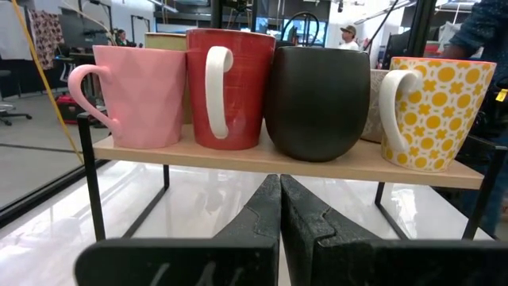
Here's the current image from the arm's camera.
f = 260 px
Relative to the TCP, is the yellow-dotted mug at (432, 90) off to the right?
Yes
From the wrist camera view, how far is the black mug at (316, 99) from the fingertips, in inches?
5.6
Operator question: how far should I jog the arm left/right and up/down to center on the smooth pink ceramic mug at (141, 74), in inches?
left 4.7 and up 1.4
Along the approach vector, what's the offset from the TCP to the red mug at (230, 55), in inches?
6.2
From the hand camera, give the red mug at (230, 55)'s vertical offset from the gripper centerline. Answer in inches.
up 2.1
How much more forward travel do the fingers need to be level with the smooth pink ceramic mug at (141, 74), in inches?
6.2
Tool tip moves 7 inches along its heading. Still short of the yellow-dotted mug at (432, 90) afterwards?
No
